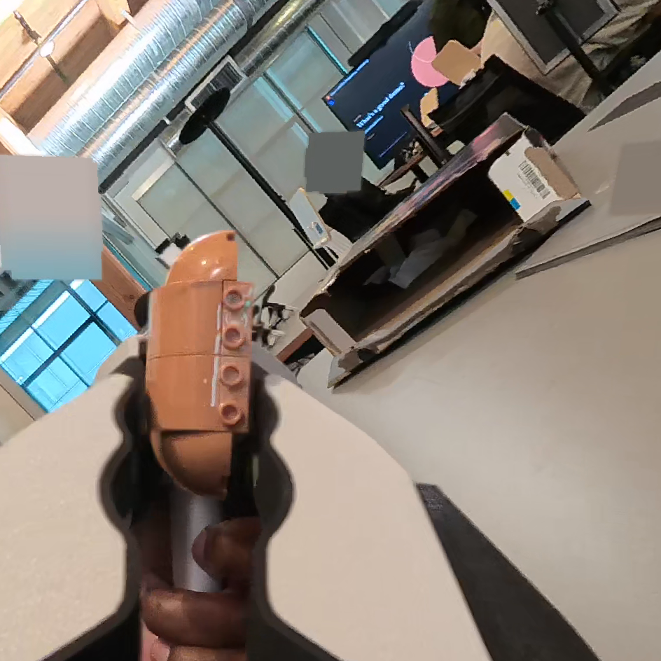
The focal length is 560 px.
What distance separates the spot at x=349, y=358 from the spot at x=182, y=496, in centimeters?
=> Roughly 35.9 cm.
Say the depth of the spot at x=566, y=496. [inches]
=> Roughly 9.0 in.
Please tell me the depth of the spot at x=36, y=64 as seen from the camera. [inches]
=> Roughly 174.3 in.
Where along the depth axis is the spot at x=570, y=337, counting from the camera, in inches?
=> Roughly 13.4 in.
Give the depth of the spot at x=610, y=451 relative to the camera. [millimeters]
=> Roughly 237 mm.
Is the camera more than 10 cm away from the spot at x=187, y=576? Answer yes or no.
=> Yes.
